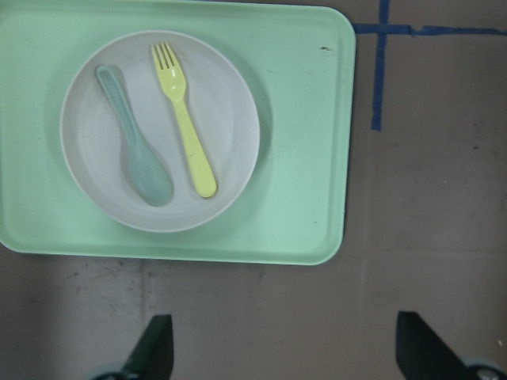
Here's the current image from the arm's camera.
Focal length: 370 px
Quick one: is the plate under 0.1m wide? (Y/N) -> N
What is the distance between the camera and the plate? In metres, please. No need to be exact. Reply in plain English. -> Estimated at 0.38m.
